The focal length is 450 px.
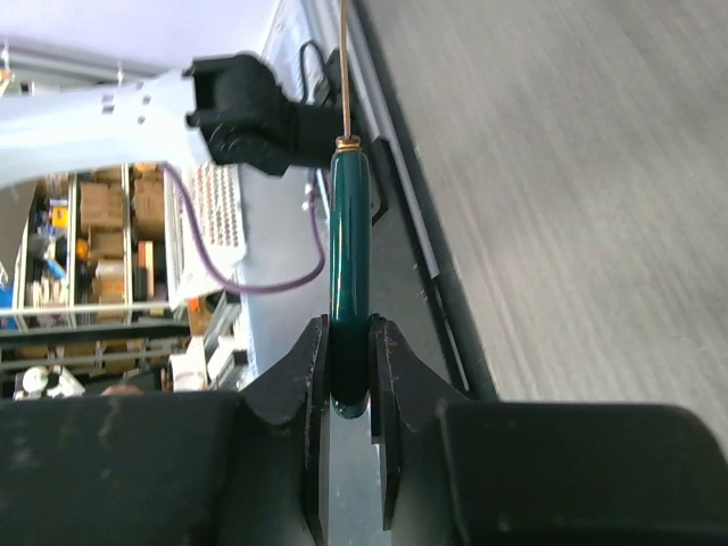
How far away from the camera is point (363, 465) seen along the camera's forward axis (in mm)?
439

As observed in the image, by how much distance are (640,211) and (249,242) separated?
2.133ft

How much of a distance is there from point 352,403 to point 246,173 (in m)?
0.73

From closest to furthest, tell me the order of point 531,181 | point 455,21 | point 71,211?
1. point 531,181
2. point 455,21
3. point 71,211

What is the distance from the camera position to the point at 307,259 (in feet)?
1.82

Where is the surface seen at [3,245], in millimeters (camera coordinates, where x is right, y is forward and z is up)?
(-654, 797, 50)

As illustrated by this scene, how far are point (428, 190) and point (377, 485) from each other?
27.6cm

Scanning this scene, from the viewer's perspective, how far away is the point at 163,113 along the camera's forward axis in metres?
0.35

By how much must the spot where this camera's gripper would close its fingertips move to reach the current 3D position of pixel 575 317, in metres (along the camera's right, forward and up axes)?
(0.116, 0.091, -0.007)

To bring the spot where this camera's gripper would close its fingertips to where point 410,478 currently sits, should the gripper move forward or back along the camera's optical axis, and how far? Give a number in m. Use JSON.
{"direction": "back", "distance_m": 0.096}

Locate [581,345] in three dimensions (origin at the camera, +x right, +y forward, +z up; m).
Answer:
(0.116, 0.237, -0.039)

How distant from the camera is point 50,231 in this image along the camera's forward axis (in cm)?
344.8

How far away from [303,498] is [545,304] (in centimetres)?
22.4

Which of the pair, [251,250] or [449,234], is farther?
[251,250]

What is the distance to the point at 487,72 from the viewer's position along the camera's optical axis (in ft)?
0.96

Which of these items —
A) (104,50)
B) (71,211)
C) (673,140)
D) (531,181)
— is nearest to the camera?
(673,140)

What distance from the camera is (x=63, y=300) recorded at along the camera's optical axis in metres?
3.37

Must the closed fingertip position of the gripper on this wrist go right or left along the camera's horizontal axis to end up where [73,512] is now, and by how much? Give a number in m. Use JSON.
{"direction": "left", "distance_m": 0.016}

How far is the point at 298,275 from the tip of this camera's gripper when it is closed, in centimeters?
44.1

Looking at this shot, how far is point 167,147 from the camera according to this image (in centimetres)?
36.1

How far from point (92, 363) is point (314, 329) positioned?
4281 mm

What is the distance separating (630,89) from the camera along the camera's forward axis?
212mm

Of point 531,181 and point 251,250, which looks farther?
point 251,250

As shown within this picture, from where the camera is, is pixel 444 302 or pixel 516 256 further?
pixel 444 302

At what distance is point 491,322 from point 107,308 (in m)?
3.70

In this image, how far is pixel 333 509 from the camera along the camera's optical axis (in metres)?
0.50

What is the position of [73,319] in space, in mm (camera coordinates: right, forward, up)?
(-2280, 3441, -363)
